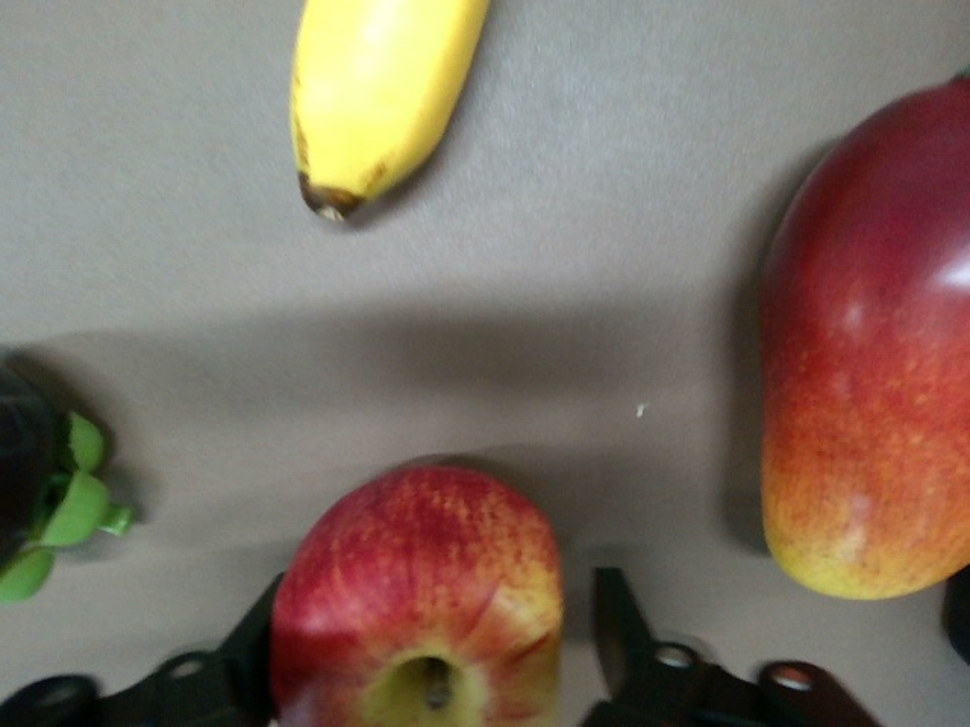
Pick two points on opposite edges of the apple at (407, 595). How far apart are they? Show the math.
True size ≈ 6.0 cm
Endpoints: (278, 595), (561, 595)
Size in pixels = 561 − 278 = 283 px
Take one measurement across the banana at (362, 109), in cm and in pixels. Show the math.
True size ≈ 3.4 cm
Endpoints: (290, 109), (452, 109)
Size in pixels = 452 − 290 = 162 px
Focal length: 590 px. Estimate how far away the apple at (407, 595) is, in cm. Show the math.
Distance from the camera = focal length × true size / size in pixels = 590 × 6.0 / 283 = 12.5 cm
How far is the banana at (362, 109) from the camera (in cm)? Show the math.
Distance from the camera = focal length × true size / size in pixels = 590 × 3.4 / 162 = 12.4 cm
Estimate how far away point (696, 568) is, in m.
0.18
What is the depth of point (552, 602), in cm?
12.3
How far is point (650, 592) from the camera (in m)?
0.18
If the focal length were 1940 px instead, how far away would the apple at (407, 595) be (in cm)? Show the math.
Distance from the camera = focal length × true size / size in pixels = 1940 × 6.0 / 283 = 41.1 cm
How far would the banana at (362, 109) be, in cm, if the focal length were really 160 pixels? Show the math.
Distance from the camera = focal length × true size / size in pixels = 160 × 3.4 / 162 = 3.4 cm
